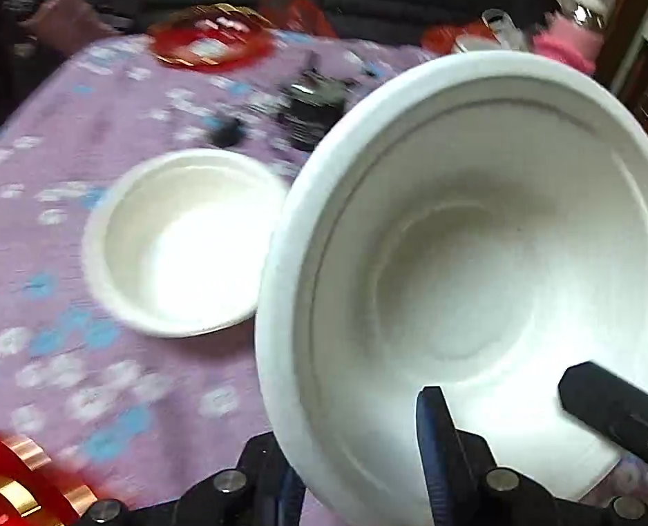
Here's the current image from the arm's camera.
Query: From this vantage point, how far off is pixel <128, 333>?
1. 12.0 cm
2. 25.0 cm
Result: 2
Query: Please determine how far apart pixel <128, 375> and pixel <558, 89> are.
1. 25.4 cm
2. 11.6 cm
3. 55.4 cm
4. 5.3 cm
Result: 1
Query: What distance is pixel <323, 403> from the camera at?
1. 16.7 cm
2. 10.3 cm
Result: 2
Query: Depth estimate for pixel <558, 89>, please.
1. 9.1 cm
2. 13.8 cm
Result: 1
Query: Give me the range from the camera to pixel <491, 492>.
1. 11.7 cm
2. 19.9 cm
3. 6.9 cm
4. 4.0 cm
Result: 3
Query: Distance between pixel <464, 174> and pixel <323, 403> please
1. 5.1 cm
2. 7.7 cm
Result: 2
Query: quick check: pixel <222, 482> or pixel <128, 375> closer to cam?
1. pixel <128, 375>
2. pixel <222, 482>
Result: 2
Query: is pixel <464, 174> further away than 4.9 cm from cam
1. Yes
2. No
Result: 1
